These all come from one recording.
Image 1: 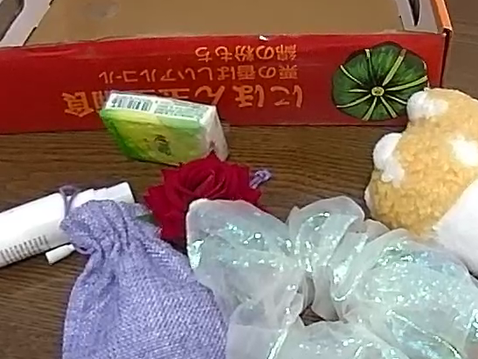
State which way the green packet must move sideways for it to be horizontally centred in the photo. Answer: right
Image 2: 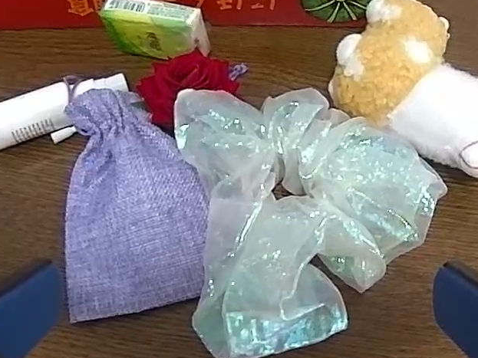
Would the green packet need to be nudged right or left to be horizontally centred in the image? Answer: right
